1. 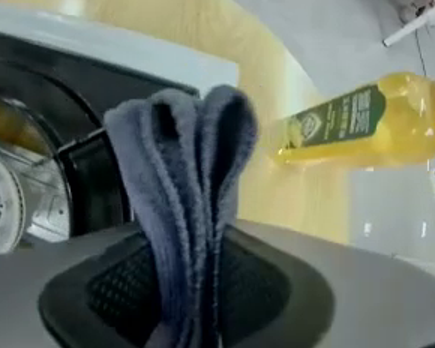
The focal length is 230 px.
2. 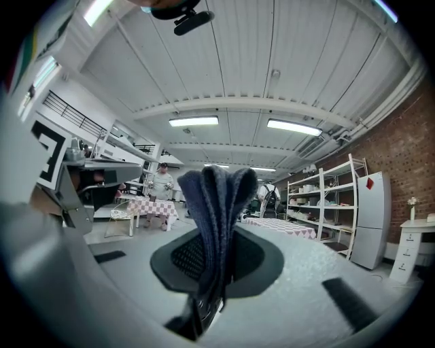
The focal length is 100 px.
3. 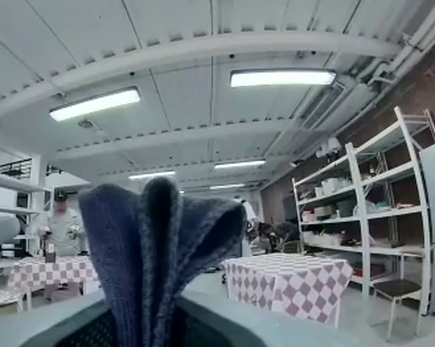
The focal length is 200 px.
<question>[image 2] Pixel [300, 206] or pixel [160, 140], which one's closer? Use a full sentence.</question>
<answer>Of pixel [300, 206] and pixel [160, 140], the one nearer the lens is pixel [300, 206].</answer>
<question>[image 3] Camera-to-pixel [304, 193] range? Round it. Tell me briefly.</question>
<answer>Pixel [304, 193] lies at roughly 181 inches from the camera.</answer>
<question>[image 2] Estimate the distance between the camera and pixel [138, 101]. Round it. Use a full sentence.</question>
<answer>The estimated depth of pixel [138, 101] from the camera is 74 inches.</answer>
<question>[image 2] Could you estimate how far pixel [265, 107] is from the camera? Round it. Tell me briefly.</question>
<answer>Pixel [265, 107] has a depth from the camera of 64 inches.</answer>
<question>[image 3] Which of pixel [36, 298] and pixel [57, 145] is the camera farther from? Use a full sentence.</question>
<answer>Of pixel [36, 298] and pixel [57, 145], the camera is farther from pixel [57, 145].</answer>
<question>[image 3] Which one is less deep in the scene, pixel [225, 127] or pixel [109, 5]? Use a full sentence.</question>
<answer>Looking at pixel [225, 127] and pixel [109, 5], the camera sits closer to pixel [109, 5].</answer>
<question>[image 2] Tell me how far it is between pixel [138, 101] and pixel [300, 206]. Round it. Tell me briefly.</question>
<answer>The Euclidean distance from pixel [138, 101] to pixel [300, 206] measures 224 inches.</answer>
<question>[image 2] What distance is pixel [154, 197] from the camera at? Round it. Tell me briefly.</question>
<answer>The depth at pixel [154, 197] is 68 inches.</answer>
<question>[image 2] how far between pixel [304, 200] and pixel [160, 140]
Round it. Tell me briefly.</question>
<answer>The straight-line distance between pixel [304, 200] and pixel [160, 140] is 225 inches.</answer>
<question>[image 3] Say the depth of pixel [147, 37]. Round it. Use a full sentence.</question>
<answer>From where the picture was taken, pixel [147, 37] is about 67 inches away.</answer>
